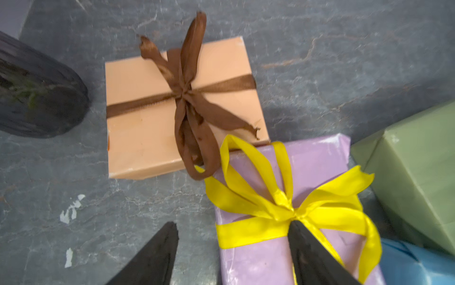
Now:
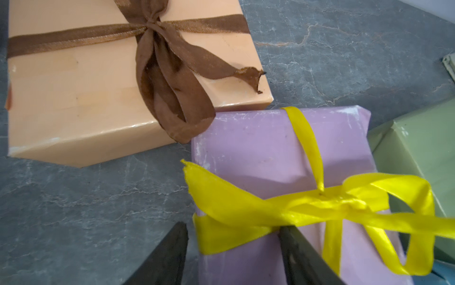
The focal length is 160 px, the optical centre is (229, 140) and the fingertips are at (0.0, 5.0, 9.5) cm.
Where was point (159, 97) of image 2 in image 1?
[187, 145]
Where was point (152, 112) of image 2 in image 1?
[182, 156]
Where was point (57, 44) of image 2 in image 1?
[131, 109]
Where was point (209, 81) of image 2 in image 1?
[222, 130]
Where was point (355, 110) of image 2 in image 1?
[335, 138]
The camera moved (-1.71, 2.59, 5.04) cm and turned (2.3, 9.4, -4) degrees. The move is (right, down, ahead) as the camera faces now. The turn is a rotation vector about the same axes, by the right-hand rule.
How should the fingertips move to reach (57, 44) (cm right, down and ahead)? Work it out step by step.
In image 1: (131, 109)
Lens distortion: small
Without the rotation = (131, 109) rotated by (-2.3, -9.4, 4) degrees = (94, 104)
Disparity in y = 104 - 44 = 60 px
Pixels from centre = 104 - 140 = -36 px
Depth = (focal length × move down - pixels from centre × move ahead) / disparity = (160 × 2.59 - (-36) × 5.04) / 60 = (414.4 - (-181.44)) / 60 = 595.84 / 60 = 9.9 cm
Right of the camera ≈ -10.7 cm
Down from the camera ≈ -5.6 cm
Offset = (right, down, depth) - fingertips = (-10.7, -5.6, 9.9) - (0.0, 5.0, 9.5) = (-10.7, -10.6, 0.4) cm
Between the fingers? no
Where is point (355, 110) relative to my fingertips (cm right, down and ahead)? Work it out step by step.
In image 1: (335, 138)
Lens distortion: small
Without the rotation = (335, 138) rotated by (-2.3, -9.4, 4) degrees = (300, 150)
Disparity in x = 300 - 355 = -55 px
Pixels from centre = 300 - 229 = 71 px
Depth = (focal length × move right - pixels from centre × move ahead) / disparity = (160 × (-1.71) - 71 × 5.04) / (-55) = (-273.6 - 357.84) / (-55) = -631.44 / (-55) = 11.5 cm
Right of the camera ≈ 9.0 cm
Down from the camera ≈ -2.0 cm
Offset = (right, down, depth) - fingertips = (9.0, -2.0, 11.5) - (0.0, 5.0, 9.5) = (9.0, -7.0, 2.0) cm
Between the fingers? no
